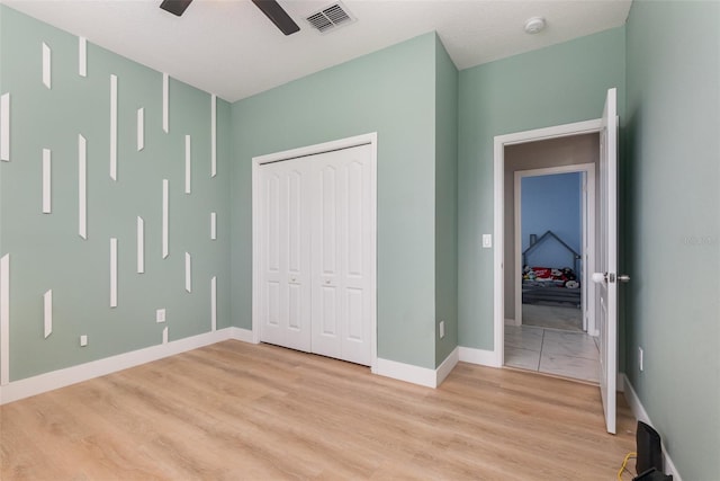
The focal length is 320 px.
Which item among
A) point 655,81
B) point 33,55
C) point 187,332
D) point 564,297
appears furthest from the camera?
point 564,297

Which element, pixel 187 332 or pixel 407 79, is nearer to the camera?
pixel 407 79

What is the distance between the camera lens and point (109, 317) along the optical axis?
2814 millimetres

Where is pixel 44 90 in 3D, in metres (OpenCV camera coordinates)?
(-2.41, -1.14, 2.45)

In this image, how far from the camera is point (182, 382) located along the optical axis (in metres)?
2.60

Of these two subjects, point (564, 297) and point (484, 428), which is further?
point (564, 297)

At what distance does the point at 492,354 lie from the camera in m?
2.95

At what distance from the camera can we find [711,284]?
3.78 feet

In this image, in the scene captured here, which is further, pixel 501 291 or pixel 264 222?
pixel 264 222

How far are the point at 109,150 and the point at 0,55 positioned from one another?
82cm

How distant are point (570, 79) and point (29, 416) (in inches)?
184

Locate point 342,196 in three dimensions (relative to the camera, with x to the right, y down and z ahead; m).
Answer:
(-0.17, -0.42, 3.06)

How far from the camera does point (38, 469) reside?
1.61 m

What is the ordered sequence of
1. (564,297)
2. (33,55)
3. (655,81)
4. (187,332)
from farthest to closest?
1. (564,297)
2. (187,332)
3. (33,55)
4. (655,81)

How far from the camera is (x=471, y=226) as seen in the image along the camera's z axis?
3.07 m

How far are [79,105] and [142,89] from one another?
57cm

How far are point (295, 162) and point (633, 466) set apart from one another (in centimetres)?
334

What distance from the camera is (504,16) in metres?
2.38

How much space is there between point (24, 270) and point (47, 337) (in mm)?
535

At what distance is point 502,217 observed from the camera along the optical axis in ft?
9.68

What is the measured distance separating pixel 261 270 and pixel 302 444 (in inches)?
85.6

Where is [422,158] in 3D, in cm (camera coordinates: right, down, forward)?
(51, -67, 261)

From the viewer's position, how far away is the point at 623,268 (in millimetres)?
2461
